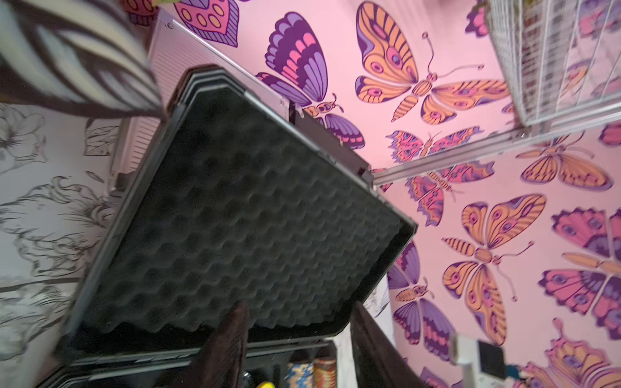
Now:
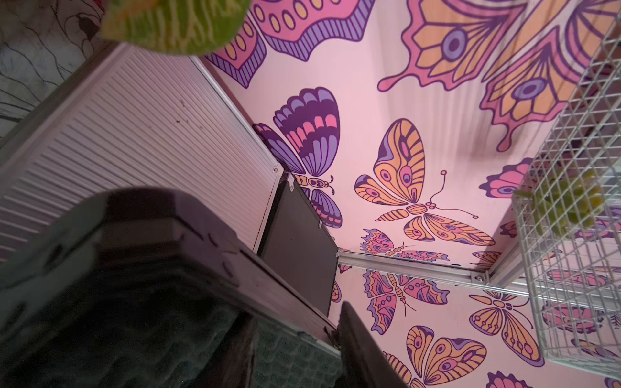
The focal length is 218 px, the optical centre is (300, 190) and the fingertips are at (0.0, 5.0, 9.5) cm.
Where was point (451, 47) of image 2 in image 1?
out of view
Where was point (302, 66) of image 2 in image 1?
[267, 2]
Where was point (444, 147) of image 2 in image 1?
[411, 9]
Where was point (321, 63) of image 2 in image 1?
out of view
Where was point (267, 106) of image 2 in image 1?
[257, 54]
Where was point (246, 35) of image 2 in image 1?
[220, 1]
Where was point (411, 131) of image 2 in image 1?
[376, 10]
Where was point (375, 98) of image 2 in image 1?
out of view
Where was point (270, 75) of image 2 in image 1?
[248, 24]
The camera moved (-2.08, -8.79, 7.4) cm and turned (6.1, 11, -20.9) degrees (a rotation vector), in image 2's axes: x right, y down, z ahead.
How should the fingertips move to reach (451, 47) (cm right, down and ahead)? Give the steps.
Match in image 1: out of view, so can't triangulate
Depth by eye ≈ 18.3 cm
Right of the camera ≈ 12.8 cm
Down from the camera ≈ -11.2 cm
From the fingertips = (right, down, depth) - fingertips = (12.8, -11.2, 18.3) - (0.0, 5.0, 9.5) = (12.8, -16.2, 8.8) cm
Between the fingers? no
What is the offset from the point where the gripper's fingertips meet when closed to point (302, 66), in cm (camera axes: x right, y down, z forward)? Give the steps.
Match in image 1: (267, 2)
Lens distortion: small, but non-square pixels can throw off triangulation
Depth by eye ≈ 22.9 cm
Right of the camera ≈ 0.2 cm
Down from the camera ≈ -12.2 cm
From the fingertips = (right, down, depth) - fingertips = (0.2, -12.2, 22.9) - (0.0, 5.0, 9.5) = (0.2, -17.2, 13.4) cm
Between the fingers? no
